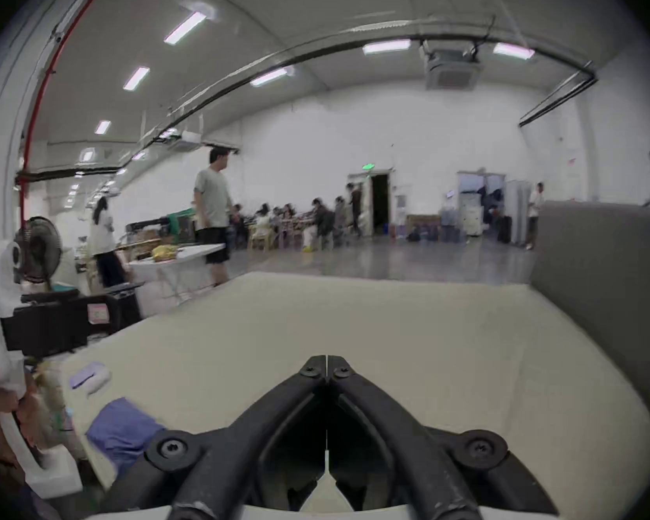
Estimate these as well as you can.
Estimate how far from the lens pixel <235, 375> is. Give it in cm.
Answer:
56.1cm
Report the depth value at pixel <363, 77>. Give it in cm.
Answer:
554.1cm
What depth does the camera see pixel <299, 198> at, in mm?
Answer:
7723mm
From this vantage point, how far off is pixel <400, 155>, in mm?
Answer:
6216mm
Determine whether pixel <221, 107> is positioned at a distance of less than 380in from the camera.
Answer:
yes
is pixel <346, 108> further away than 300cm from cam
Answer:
yes
